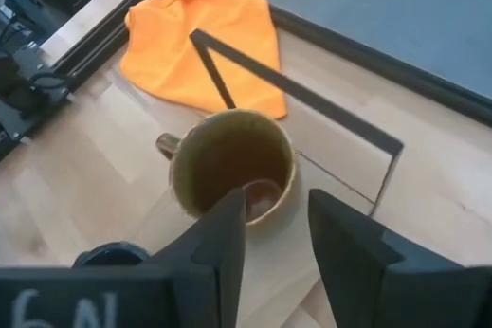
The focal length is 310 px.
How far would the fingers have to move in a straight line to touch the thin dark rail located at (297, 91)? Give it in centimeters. 13.0 cm
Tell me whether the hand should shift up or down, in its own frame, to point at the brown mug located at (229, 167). down
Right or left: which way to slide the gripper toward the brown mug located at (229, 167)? left
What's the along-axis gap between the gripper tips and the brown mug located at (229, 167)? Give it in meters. 0.185 m
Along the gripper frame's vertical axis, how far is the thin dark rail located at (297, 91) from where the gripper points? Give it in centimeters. up: 2.3 cm
